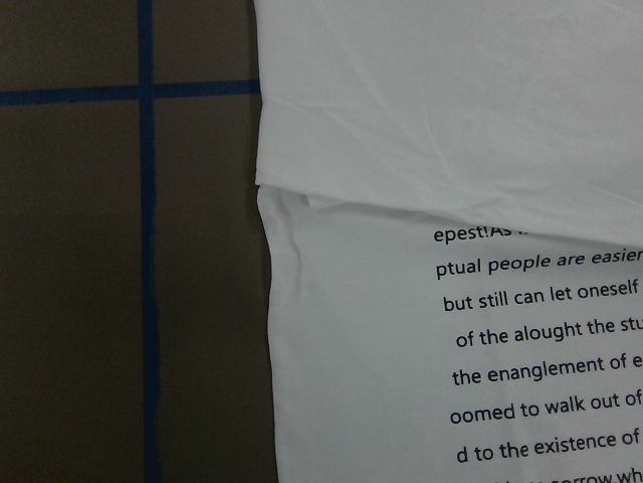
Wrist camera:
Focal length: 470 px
pixel <152, 448> z distance from camera:
0.27 metres.
camera-to-pixel <532, 357> distance:
0.28 metres.
point-to-point distance pixel <532, 357>–pixel <106, 357>:
0.26 metres.
pixel <68, 334> depth (from camera):
0.28 metres.
